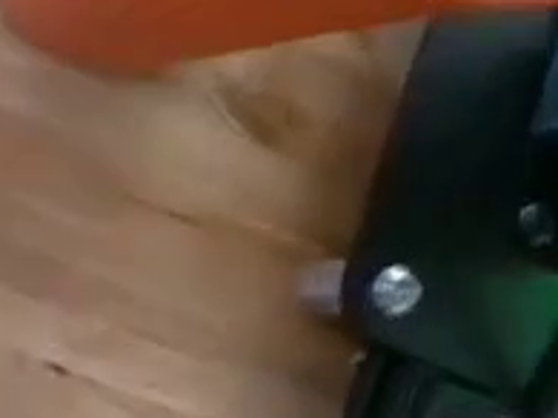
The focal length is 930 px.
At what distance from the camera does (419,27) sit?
236mm

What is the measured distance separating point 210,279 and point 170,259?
0.011m

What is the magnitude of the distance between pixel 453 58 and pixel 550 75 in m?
0.019

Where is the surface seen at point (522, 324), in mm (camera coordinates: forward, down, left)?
(215, 25, -50)

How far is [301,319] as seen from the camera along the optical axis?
0.218 metres

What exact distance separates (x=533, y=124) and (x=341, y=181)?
4.2 cm

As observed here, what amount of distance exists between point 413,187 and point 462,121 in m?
0.018

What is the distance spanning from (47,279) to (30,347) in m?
0.014

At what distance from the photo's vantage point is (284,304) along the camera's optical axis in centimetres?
21.5

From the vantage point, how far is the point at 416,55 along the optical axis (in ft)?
0.743

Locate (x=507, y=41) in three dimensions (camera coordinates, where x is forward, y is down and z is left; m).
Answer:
(0.218, -0.035, -0.046)

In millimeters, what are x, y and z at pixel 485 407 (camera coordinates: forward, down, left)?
(212, 43, -43)

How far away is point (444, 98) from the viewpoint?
8.31 inches

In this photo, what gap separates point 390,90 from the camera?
0.761 feet

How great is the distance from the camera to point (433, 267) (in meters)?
0.207

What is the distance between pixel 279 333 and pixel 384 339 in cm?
2.6

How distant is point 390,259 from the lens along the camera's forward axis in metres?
0.204

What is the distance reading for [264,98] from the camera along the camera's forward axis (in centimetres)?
21.5
